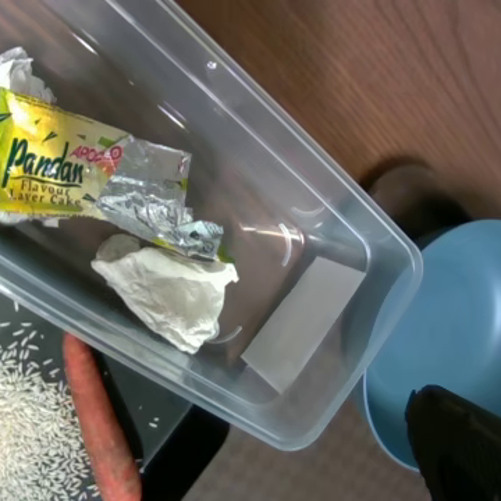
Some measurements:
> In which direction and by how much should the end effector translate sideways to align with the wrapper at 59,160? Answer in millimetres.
The sideways correction needed to align the end effector with the wrapper at 59,160 is 67 millimetres left.
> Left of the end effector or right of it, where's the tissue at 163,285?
Measured against the claw, the tissue at 163,285 lies left.
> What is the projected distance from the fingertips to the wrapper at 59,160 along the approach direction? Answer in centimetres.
Along the tool axis, the wrapper at 59,160 sits beyond the tool tip by 15.3 centimetres.
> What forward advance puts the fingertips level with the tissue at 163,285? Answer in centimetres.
The gripper's remaining advance to be level with the tissue at 163,285 is 15.6 centimetres.
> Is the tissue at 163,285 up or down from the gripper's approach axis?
In the gripper's own frame, the vertical direction toward the tissue at 163,285 is down.
